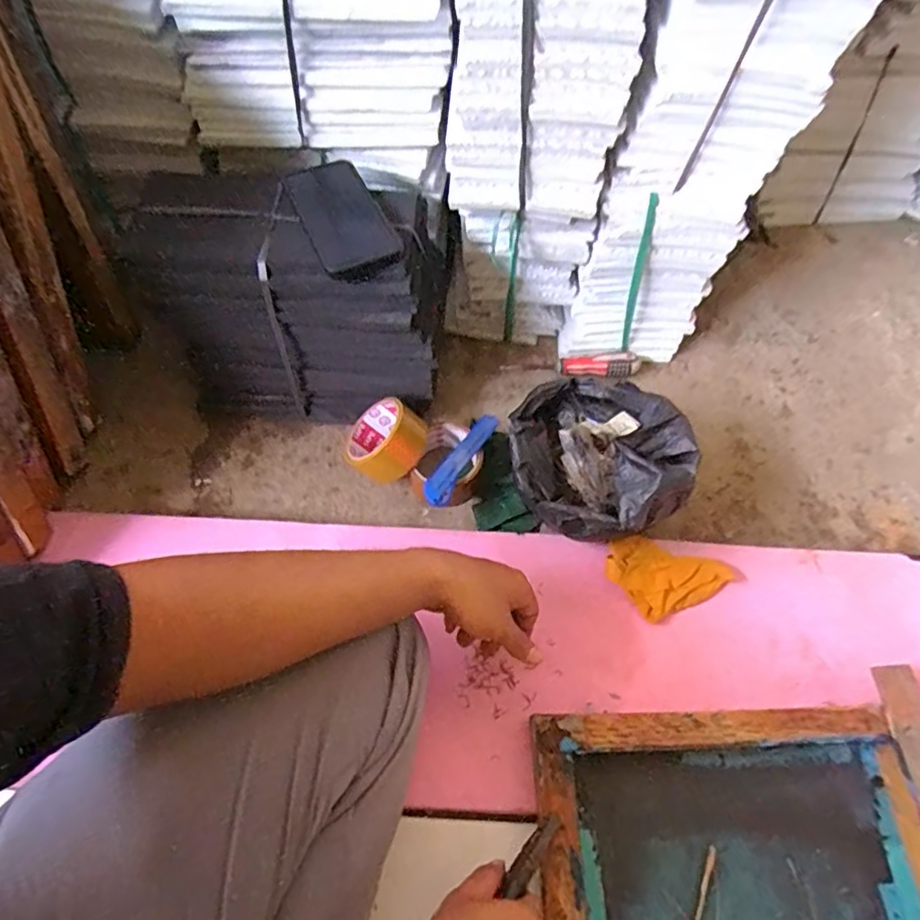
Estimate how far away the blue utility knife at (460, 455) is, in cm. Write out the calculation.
Edges: (488, 414), (429, 506)
Physical span across the view: about 12.3 cm
Span in pixels = sqrt((488 - 429)^2 + (506 - 414)^2) = 109 px
Focal length: about 590 px
Distance = focal length * physical span / span in pixels = 590 * 12.3 / 109 = 66.6 cm
